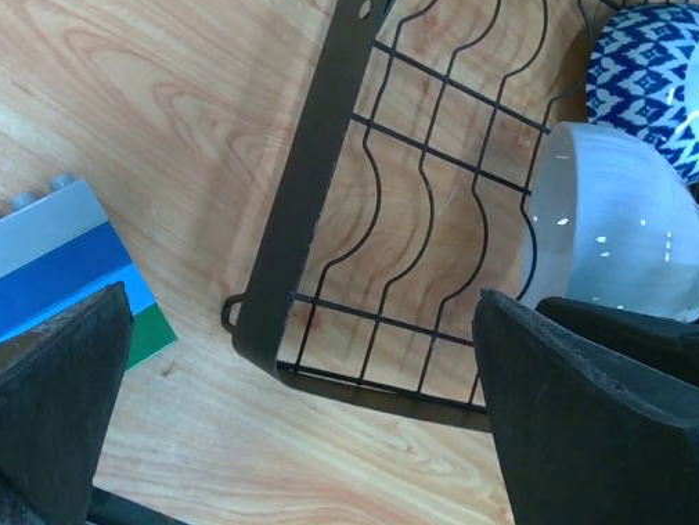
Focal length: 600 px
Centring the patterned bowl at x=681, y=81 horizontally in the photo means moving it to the left.
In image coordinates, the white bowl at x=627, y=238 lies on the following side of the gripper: right.
